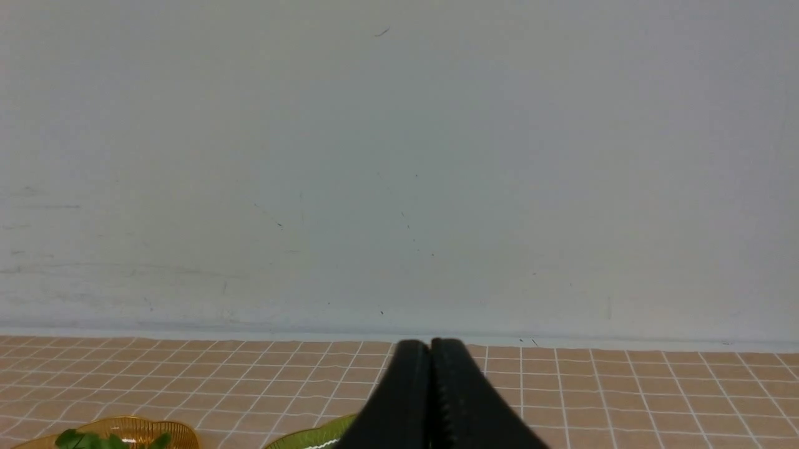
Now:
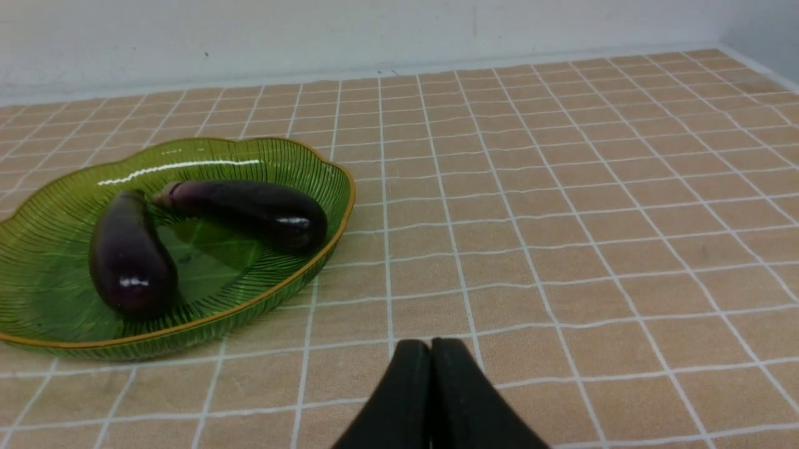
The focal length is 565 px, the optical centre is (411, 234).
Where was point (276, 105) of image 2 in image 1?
hidden
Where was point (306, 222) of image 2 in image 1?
out of view
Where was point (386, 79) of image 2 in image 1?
[527, 350]
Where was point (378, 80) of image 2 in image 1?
[520, 349]
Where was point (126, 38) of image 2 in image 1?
[324, 298]
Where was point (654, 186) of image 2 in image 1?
out of view
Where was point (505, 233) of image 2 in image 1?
out of view
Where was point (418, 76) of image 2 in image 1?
[556, 350]
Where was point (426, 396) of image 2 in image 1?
on the gripper
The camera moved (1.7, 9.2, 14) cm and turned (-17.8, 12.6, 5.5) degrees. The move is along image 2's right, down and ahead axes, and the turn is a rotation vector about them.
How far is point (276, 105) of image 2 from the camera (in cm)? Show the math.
Match in image 1: hidden, so can't triangulate
Depth by eye ≈ 66.0 cm
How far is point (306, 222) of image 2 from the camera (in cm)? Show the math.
Match in image 1: out of view, so can't triangulate
Depth by eye ≈ 37.3 cm
